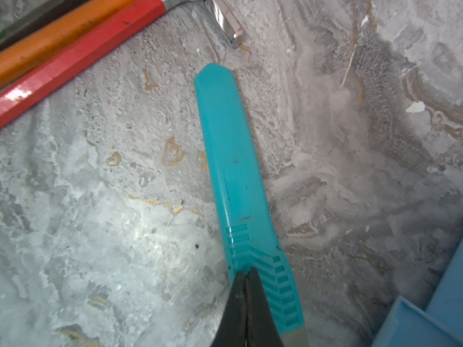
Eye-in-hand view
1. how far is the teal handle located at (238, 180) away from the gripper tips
That's about 4.7 cm.
